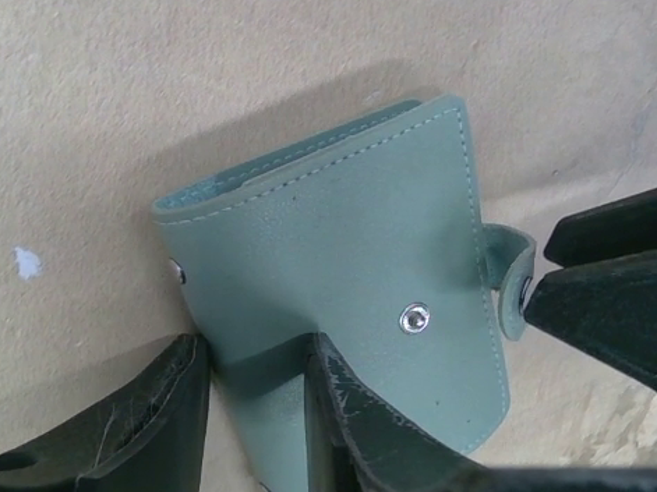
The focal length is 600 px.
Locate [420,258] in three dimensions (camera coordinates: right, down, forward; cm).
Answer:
(2.3, 0.3, 15.4)

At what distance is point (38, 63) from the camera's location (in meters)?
0.12

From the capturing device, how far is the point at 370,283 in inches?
5.84

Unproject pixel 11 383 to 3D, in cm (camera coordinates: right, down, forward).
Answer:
(-7.3, 3.2, 13.2)

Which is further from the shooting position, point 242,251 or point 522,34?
point 522,34

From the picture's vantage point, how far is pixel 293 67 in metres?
0.14

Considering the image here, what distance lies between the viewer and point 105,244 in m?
0.13

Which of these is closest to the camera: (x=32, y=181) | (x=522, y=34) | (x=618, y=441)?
(x=32, y=181)

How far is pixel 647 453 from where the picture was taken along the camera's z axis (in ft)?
0.86

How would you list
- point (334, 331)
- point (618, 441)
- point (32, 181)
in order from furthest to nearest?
1. point (618, 441)
2. point (334, 331)
3. point (32, 181)

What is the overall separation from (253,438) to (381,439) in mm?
79

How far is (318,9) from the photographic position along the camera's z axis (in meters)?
0.14

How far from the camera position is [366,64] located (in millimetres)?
150

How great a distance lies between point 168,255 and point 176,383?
0.04m

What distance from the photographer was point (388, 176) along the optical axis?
0.14 meters

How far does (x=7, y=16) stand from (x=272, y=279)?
0.08 meters

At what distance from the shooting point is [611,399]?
0.24 m

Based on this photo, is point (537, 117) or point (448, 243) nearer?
point (448, 243)

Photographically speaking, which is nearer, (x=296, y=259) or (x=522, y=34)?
(x=296, y=259)

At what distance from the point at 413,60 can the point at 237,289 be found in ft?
0.25

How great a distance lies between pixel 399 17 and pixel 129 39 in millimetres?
67

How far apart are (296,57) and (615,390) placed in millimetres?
184

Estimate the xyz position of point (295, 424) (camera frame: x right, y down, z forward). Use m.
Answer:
(-0.009, 0.046, 0.153)
